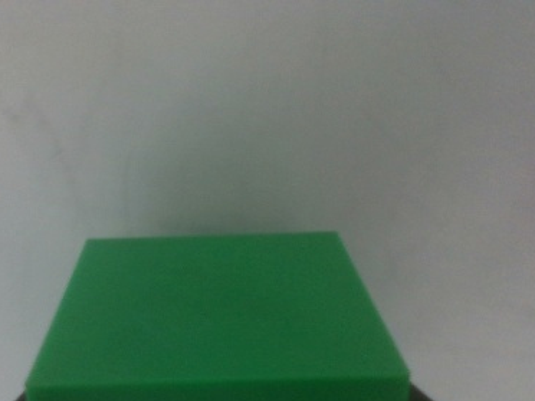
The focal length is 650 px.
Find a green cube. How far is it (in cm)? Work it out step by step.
Location: (217, 381)
Opposite edges: (30, 375), (407, 375)
Span in pixels = 407 − 30 = 377 px
True span ≈ 4.8 cm
Distance from the camera = focal length × true span / span in pixels = 650 × 4.8 / 377 = 8.3 cm
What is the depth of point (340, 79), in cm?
13.2
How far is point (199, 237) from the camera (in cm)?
12.2
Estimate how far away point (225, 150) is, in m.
0.14
